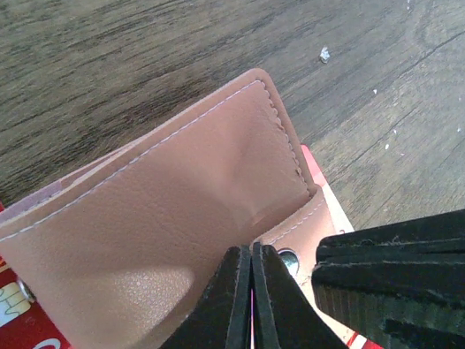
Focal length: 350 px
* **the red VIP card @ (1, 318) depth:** 81 millimetres
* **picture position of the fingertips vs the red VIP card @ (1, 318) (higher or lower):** higher
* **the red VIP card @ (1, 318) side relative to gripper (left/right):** left
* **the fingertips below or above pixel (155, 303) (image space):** above
